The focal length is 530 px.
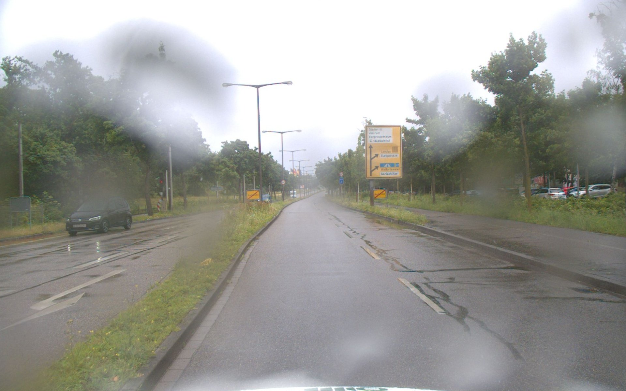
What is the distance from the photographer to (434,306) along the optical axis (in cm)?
712

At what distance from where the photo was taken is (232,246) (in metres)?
13.0

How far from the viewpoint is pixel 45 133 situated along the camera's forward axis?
5970 centimetres

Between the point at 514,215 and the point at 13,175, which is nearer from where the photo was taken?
the point at 514,215

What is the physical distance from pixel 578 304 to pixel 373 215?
104 ft

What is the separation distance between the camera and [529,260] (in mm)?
11733

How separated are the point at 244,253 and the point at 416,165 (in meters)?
34.3

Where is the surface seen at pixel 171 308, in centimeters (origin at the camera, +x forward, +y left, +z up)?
(611, 171, -129)

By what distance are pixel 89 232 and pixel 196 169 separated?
1605 inches

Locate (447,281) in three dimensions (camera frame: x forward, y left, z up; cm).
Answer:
(921, -226, -149)

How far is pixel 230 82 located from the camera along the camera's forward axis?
140 feet

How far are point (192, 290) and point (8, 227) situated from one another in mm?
23549

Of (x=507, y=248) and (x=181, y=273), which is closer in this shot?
(x=181, y=273)

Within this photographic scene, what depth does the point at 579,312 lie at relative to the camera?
22.3ft

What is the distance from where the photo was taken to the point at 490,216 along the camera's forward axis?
24765mm

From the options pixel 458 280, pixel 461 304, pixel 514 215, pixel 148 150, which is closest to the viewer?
pixel 461 304

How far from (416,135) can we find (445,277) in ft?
121

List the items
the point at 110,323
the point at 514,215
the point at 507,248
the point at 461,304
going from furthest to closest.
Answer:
the point at 514,215
the point at 507,248
the point at 461,304
the point at 110,323

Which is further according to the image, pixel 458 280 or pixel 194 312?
pixel 458 280

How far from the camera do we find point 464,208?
3165 centimetres

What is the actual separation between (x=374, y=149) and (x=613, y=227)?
94.0 ft

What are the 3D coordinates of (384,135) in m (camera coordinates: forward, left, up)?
(43.78, -5.51, 4.51)

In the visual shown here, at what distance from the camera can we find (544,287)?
8.48 metres
